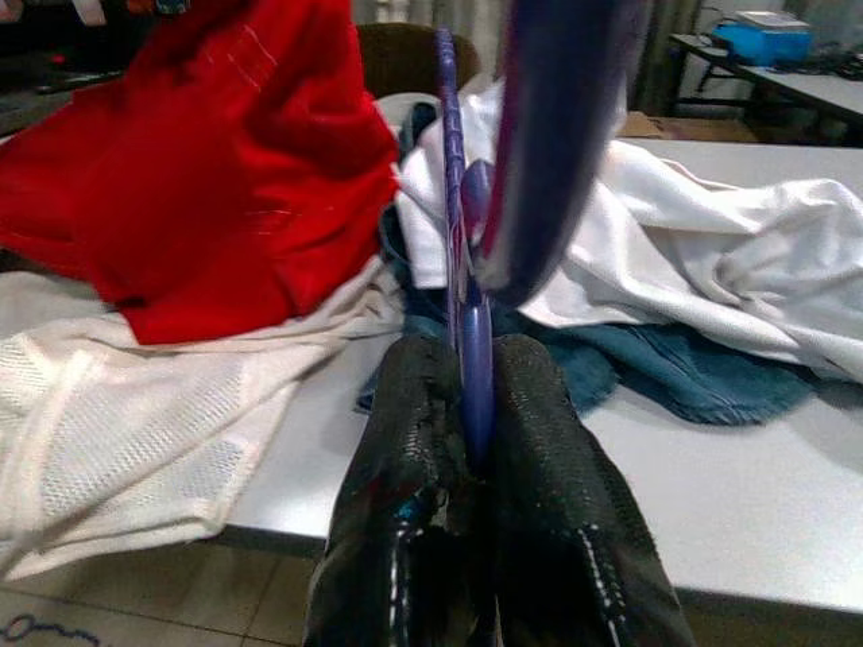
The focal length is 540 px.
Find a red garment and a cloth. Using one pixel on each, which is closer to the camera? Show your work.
Red garment: at (213, 185), depth ≈ 29.6 cm
Cloth: at (132, 444), depth ≈ 24.1 cm
Depths: 24.1 < 29.6
Closer: cloth
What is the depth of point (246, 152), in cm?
29.8
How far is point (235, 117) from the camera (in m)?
0.288
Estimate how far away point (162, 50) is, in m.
0.294
